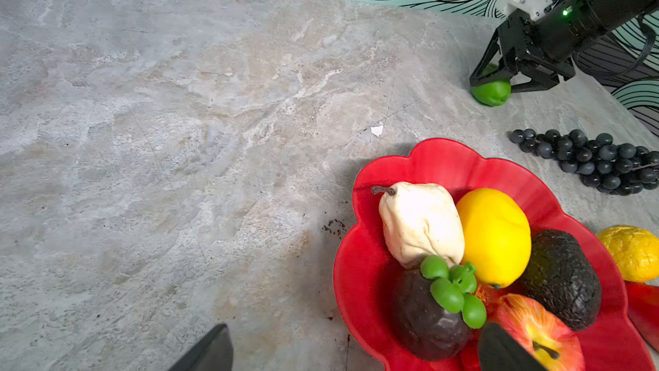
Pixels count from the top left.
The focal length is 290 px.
### How far is the red fruit bowl at <440, 162> displaced sideways from the gripper fingers? In inches, please. Positive means left.
-3.6

### How far does the hand have to reach forward to get level with the red fruit bowl at <440, 162>? In inches, please.
8.1

